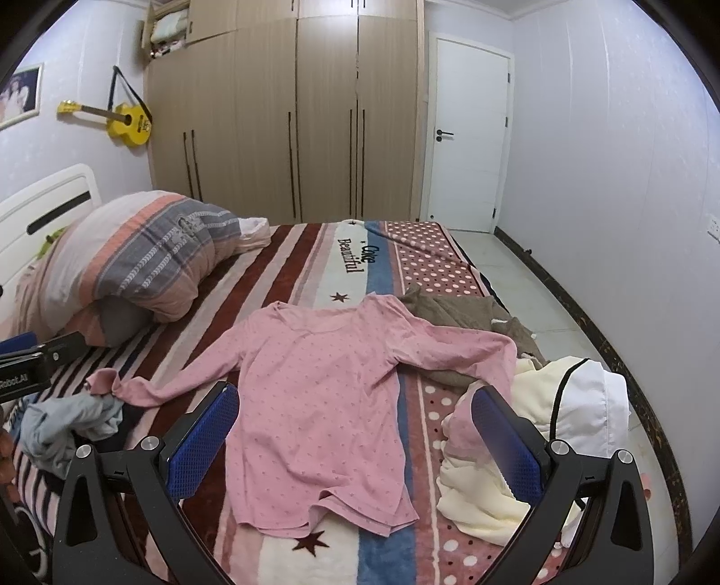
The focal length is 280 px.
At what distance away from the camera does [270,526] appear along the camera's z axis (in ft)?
0.951

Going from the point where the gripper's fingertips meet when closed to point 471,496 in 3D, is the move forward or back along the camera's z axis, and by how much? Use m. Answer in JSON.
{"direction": "forward", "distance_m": 0.167}

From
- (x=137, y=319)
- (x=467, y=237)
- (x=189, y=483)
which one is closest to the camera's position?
(x=189, y=483)

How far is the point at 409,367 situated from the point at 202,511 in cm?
47.5

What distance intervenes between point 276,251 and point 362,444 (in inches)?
31.93

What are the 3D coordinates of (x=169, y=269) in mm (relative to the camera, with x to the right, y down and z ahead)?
(-454, -92, 569)

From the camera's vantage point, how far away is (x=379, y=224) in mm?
1200

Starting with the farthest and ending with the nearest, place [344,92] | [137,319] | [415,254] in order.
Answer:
[344,92] → [415,254] → [137,319]

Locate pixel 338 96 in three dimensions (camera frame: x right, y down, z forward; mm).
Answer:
(-100, -1378, 1440)

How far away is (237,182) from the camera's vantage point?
5.810 feet

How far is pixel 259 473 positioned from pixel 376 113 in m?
1.954

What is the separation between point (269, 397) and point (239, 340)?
19.8cm

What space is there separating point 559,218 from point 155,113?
318.2 centimetres

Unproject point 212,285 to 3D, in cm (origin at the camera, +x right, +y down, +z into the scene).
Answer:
(-47.5, -7.2, 84.3)

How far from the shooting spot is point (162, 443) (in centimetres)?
6.3

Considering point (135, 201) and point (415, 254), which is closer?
point (135, 201)

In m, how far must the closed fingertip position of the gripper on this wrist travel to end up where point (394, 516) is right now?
0.298

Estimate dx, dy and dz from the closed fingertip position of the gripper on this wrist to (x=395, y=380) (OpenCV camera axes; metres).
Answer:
(0.079, 0.106, 0.389)

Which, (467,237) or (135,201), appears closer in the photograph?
(135,201)

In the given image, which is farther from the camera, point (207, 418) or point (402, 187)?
point (402, 187)

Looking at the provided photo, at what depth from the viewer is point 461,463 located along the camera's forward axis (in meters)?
0.345

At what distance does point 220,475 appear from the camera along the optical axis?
0.348 metres

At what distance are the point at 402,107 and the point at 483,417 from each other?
1.981 m

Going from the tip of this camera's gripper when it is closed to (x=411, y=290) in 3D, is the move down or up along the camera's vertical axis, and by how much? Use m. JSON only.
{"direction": "up", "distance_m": 0.077}

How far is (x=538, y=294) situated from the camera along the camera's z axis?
5.633ft

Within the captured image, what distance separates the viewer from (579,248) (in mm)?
1387

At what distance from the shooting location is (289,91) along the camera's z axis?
1.394m
